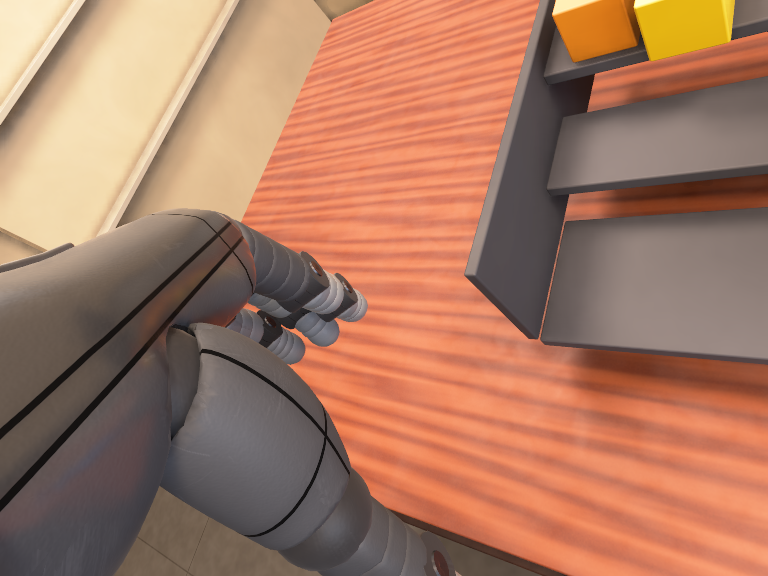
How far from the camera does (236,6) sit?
241.0 centimetres

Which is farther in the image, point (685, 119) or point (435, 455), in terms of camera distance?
point (435, 455)

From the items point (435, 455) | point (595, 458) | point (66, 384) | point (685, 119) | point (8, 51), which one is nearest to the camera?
point (66, 384)

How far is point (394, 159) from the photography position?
2.564 ft

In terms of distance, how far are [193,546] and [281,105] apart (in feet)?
6.526

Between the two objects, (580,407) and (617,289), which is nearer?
(617,289)

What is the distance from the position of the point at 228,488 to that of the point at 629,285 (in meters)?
0.410

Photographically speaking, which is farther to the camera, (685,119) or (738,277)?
(685,119)

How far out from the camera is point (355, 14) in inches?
42.87

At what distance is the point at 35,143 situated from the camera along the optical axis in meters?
1.806

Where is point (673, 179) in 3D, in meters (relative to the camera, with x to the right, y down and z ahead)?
(0.217, -0.081, 0.390)

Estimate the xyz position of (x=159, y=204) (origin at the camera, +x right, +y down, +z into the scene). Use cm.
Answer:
(-92.4, -34.3, 214.5)

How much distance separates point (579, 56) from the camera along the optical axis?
418mm

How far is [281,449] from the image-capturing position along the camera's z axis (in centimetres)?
7.8

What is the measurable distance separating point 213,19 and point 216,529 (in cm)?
209.9

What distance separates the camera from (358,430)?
1.936ft

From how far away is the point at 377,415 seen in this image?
0.584 m

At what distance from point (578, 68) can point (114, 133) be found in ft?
6.648

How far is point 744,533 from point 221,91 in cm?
246.5

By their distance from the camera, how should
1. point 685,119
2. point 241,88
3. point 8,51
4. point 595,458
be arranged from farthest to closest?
1. point 241,88
2. point 8,51
3. point 595,458
4. point 685,119

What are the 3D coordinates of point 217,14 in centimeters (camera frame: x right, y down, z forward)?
(-74.6, -122.5, 233.6)

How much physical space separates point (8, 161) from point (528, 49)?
1.916 m

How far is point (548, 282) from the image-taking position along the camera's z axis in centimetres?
45.7
